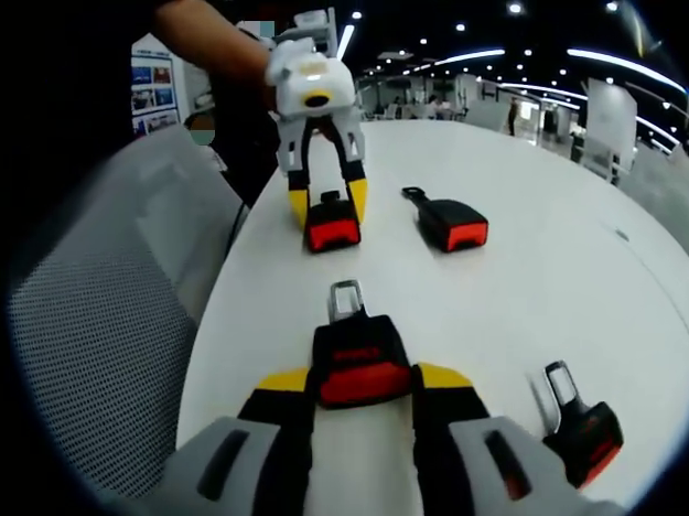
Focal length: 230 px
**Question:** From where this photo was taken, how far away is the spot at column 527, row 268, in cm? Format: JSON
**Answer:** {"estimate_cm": 16.6}

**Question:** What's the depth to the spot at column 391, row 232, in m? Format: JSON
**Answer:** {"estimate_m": 0.238}

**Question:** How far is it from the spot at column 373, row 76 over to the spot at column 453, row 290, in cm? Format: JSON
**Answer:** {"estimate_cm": 681.0}

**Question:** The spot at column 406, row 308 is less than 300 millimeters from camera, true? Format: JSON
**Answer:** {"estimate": true}

